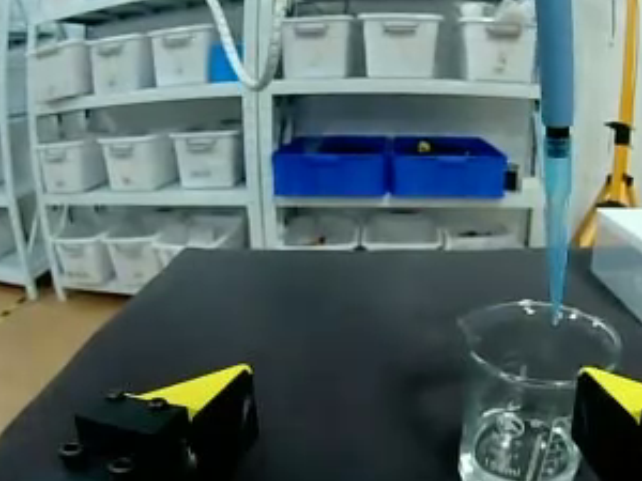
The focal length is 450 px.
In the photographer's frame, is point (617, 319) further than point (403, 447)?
Yes

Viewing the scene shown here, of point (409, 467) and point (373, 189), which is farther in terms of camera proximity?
point (373, 189)

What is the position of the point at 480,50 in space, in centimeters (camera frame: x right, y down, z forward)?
(53.6, -66.9, 140.6)

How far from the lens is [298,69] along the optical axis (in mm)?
1587

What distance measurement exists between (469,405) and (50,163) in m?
2.149

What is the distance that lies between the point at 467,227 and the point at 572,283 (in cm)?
167.8

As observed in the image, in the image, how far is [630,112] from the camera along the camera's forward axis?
1324 millimetres

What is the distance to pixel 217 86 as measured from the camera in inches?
63.14

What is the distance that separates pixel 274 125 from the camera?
1.705 metres

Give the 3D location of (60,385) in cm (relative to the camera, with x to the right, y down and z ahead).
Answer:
(-18.7, 10.1, 26.8)

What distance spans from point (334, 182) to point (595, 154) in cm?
135.4

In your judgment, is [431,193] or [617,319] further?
[431,193]

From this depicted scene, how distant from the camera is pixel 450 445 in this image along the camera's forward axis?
211 millimetres

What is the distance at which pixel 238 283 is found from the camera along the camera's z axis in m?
0.426

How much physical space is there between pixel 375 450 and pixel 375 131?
1.975m

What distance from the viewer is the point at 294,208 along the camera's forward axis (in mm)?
1977

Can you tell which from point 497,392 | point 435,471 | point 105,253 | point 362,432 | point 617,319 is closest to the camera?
point 497,392

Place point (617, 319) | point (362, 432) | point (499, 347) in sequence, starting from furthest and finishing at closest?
point (617, 319)
point (362, 432)
point (499, 347)

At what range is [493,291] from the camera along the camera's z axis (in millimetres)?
374

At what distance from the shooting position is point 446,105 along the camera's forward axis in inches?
77.96

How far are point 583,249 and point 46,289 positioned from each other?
99.59 inches

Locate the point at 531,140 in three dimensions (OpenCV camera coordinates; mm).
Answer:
(986, -479, 1933)

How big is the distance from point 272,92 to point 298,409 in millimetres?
1476
